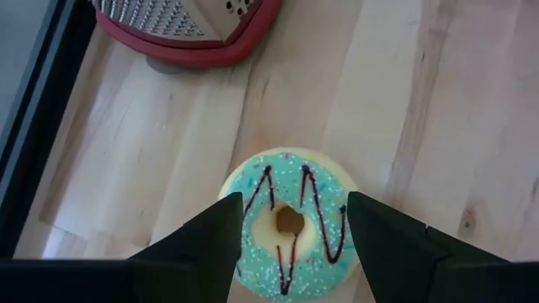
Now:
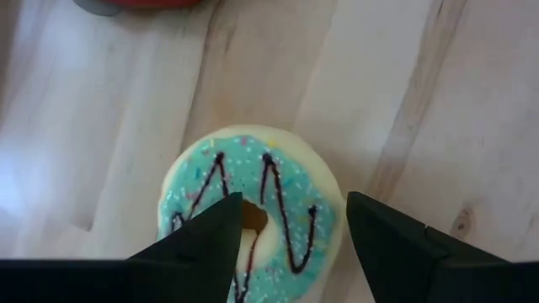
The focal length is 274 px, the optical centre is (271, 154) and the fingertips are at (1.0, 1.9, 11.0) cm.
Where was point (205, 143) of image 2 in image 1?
[256, 159]
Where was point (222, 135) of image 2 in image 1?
[269, 153]
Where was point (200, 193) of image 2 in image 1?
[251, 198]
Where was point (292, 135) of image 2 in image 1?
[321, 155]
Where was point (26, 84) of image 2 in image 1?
[102, 129]
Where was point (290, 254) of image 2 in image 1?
[327, 247]
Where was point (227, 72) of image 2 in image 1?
[265, 110]
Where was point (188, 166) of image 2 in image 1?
[242, 177]
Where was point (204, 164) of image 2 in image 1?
[255, 175]
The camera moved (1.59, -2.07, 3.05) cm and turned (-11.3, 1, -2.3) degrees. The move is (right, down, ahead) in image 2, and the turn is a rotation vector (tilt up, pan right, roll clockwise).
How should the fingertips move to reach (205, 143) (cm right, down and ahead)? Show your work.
Same point in image 1: (256, 159)
Lens distortion: small
With the camera's turn undone = (256, 159) rotated by (11.3, -1, 2.3) degrees = (252, 104)
Disparity in x = 252 - 205 = 47 px
Pixels from centre = 252 - 271 = -19 px
Depth = (focal length * move right - pixels from centre * move ahead) / disparity = (274 * 1.59 - (-19) * 3.05) / 47 = (435.66 - (-57.95)) / 47 = 493.61 / 47 = 10.5 cm
Right of the camera = (x - centre x) * depth / focal length = (205 - 271) * 10.5 / 274 = -2.5 cm
Down from the camera = (y - centre y) * depth / focal length = (143 - 154) * 10.5 / 274 = -0.4 cm
Offset = (right, down, depth) - fingertips = (-2.5, -0.4, 10.5) - (1.0, 1.9, 11.0) = (-3.5, -2.3, -0.5) cm
Would the fingertips close on that exact spot? no
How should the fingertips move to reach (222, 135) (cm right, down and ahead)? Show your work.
Same point in image 1: (269, 153)
Lens distortion: small
With the camera's turn undone = (269, 153) rotated by (11.3, -1, 2.3) degrees = (265, 98)
Disparity in x = 265 - 222 = 43 px
Pixels from centre = 265 - 271 = -6 px
Depth = (focal length * move right - pixels from centre * move ahead) / disparity = (274 * 1.59 - (-6) * 3.05) / 43 = (435.66 - (-18.3)) / 43 = 453.96 / 43 = 10.6 cm
Right of the camera = (x - centre x) * depth / focal length = (222 - 271) * 10.6 / 274 = -1.9 cm
Down from the camera = (y - centre y) * depth / focal length = (135 - 154) * 10.6 / 274 = -0.7 cm
Offset = (right, down, depth) - fingertips = (-1.9, -0.7, 10.6) - (1.0, 1.9, 11.0) = (-2.9, -2.6, -0.4) cm
Would the fingertips close on that exact spot? no
